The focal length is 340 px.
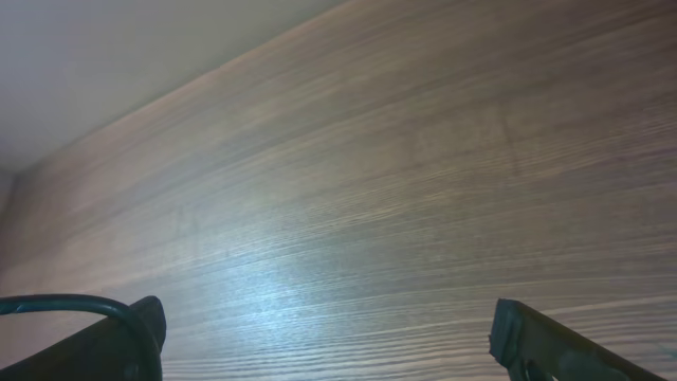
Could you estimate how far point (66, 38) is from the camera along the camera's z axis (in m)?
0.587

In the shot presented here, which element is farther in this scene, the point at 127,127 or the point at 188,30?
the point at 127,127

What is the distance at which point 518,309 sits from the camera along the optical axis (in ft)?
0.282

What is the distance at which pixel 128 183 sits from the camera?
0.652 meters

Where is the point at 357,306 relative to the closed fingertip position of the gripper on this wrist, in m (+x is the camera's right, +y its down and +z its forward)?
(0.024, 0.091, 0.277)

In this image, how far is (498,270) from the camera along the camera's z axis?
1.067 ft

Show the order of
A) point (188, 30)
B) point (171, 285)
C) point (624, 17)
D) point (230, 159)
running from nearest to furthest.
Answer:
point (624, 17)
point (171, 285)
point (230, 159)
point (188, 30)

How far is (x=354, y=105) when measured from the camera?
1.565 feet

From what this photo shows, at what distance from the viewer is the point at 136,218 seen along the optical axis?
60.0 centimetres

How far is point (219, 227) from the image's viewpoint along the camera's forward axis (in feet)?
1.657

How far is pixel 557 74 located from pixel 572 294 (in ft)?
0.761

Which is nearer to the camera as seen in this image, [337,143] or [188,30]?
[337,143]

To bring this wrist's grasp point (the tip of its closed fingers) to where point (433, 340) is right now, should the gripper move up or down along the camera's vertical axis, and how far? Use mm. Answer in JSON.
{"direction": "down", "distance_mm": 109}

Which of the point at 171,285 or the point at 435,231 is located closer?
the point at 435,231

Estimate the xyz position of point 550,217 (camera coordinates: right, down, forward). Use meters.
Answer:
(0.204, 0.026, 0.322)

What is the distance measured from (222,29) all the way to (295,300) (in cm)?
49.0

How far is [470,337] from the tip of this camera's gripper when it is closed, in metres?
0.273

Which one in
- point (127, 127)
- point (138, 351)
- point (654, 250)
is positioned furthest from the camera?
point (127, 127)

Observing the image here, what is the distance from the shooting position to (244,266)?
0.458 metres

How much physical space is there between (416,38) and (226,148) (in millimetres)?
335

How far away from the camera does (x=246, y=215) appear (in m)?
0.490

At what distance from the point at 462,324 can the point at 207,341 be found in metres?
0.315

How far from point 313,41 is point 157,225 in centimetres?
40.1

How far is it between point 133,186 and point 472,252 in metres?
0.598

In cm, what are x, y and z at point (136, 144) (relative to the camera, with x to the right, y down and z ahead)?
(-40.1, -9.2, 69.0)

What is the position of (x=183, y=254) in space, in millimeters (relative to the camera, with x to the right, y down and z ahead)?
(-229, 98, 517)

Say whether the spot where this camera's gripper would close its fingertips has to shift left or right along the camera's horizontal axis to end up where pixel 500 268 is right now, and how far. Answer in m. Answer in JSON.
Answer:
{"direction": "right", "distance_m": 0.158}
